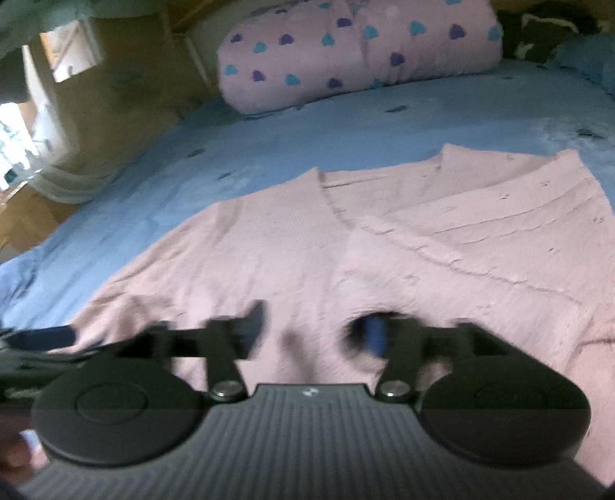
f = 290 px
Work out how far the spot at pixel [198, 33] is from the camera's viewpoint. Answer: 47.6 inches
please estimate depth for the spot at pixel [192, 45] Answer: 49.6 inches
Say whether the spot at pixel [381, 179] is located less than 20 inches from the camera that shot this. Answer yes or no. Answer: yes
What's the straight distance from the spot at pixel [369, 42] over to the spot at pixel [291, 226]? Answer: 23.6 inches
